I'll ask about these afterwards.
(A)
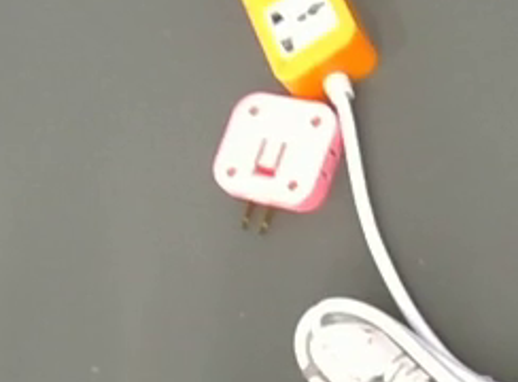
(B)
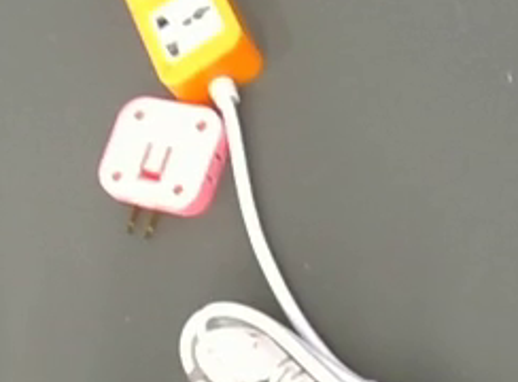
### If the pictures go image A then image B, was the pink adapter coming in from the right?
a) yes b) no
a

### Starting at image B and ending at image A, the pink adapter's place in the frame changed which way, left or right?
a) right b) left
a

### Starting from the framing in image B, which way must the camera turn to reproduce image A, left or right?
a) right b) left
b

